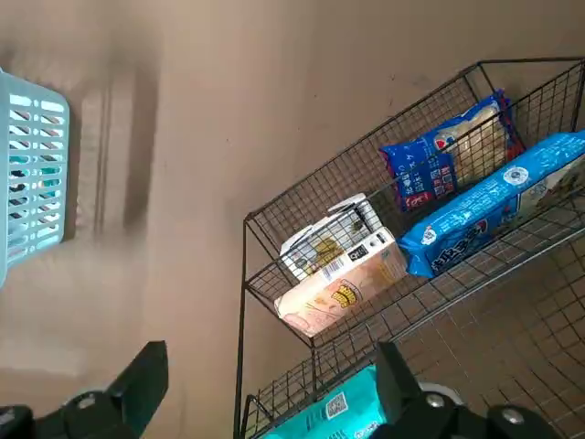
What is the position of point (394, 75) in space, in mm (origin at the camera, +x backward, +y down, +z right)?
(-539, -223, 154)

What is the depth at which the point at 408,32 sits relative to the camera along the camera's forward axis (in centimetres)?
52.7

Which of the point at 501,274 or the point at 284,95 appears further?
the point at 284,95

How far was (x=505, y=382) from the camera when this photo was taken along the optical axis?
621 mm

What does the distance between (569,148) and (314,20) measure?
0.380m

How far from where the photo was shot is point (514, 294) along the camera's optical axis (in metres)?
0.594

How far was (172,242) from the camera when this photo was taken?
1.979 feet

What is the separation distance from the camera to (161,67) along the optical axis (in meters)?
0.552

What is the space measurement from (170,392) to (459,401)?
527mm

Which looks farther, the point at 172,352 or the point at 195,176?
the point at 172,352

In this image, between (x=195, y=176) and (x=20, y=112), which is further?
(x=195, y=176)

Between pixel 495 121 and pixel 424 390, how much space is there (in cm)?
49.8

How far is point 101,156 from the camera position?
58.1cm

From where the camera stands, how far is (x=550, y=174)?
357mm

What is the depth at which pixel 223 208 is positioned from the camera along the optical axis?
0.588 m

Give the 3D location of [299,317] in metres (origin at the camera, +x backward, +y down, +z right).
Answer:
(-0.409, 0.112, 0.006)

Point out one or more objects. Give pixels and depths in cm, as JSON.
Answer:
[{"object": "boxed snack", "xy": [342, 266], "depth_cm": 39.1}, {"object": "teal bag", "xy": [329, 412], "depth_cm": 23.1}]

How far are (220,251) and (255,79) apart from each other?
0.933ft
